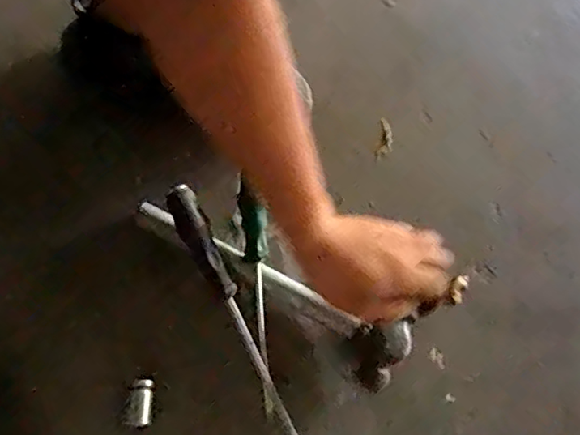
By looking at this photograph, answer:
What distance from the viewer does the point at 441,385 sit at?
0.57m

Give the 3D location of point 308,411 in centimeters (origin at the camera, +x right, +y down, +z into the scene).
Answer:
(1.8, 18.5, 54.7)

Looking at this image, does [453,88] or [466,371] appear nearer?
[466,371]

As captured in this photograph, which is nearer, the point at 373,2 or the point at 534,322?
the point at 534,322

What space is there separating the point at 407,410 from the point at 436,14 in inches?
19.41

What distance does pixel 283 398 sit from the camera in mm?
543

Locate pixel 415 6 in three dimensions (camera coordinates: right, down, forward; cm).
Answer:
(16.8, -28.0, 72.2)

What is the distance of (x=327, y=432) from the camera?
21.47 inches

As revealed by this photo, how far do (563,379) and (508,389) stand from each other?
0.06 m

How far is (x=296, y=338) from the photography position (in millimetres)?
558

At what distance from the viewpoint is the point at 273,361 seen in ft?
1.81

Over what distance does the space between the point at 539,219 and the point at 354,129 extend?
0.761 feet

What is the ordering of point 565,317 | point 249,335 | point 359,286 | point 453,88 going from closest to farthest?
1. point 359,286
2. point 249,335
3. point 565,317
4. point 453,88

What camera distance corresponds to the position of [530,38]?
71.7cm

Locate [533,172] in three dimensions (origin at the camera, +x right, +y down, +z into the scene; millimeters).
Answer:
(284, -53, 649)

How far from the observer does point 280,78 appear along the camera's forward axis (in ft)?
1.22

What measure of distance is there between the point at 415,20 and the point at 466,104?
0.443ft

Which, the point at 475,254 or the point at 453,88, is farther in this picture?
the point at 453,88

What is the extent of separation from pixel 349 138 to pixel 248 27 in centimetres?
31.4

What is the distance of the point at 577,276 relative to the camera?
2.017 ft

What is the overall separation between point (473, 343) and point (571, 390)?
0.342 feet

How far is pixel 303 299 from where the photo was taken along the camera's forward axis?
557 mm

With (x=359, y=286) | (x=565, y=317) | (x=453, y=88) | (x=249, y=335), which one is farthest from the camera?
(x=453, y=88)
